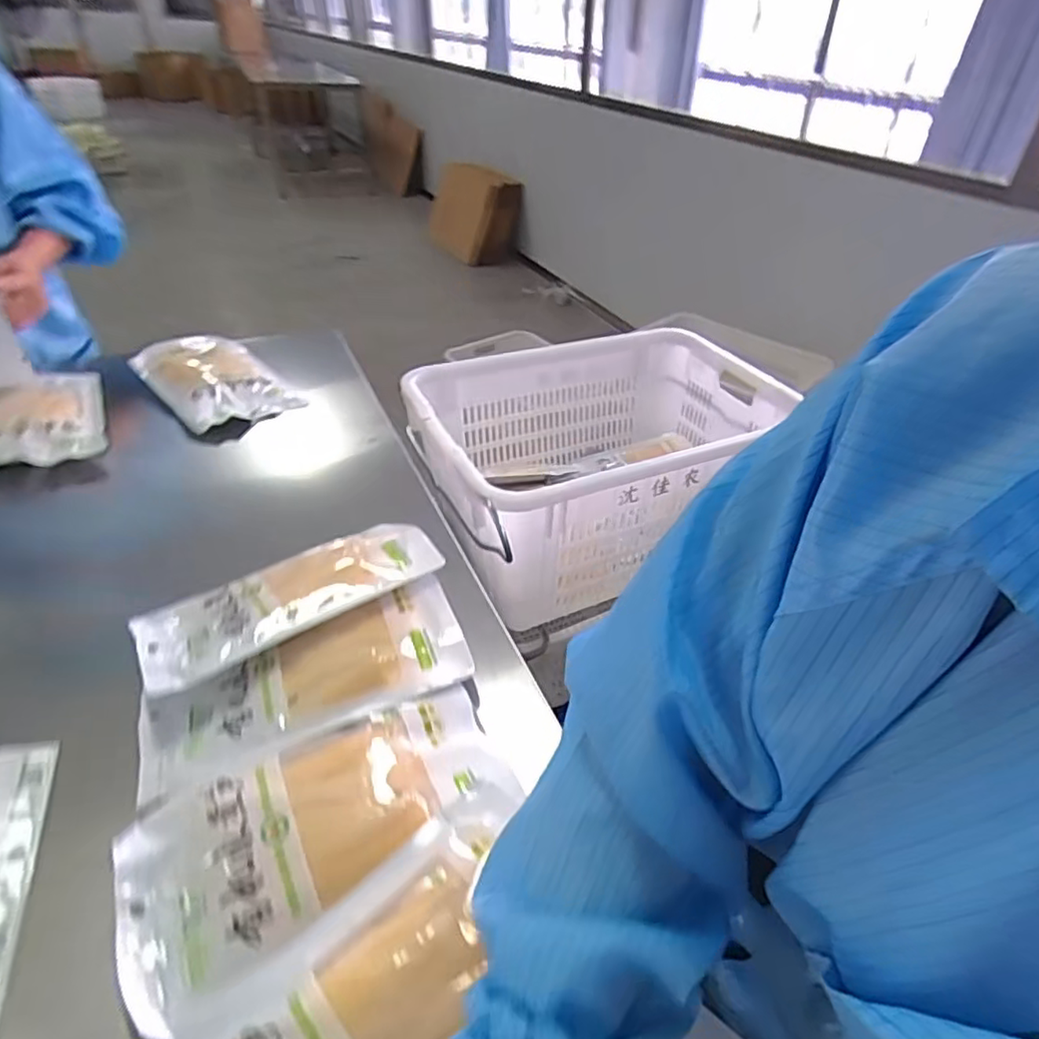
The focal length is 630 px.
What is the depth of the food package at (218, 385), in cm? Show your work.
Endpoints: (129, 360), (307, 402)
Actual size: about 27.7 cm
Size in pixels = sqrt((307 - 129)^2 + (402 - 360)^2) = 183 px
Distance = focal length * actual size / size in pixels = 630 * 27.7 / 183 = 95.4 cm
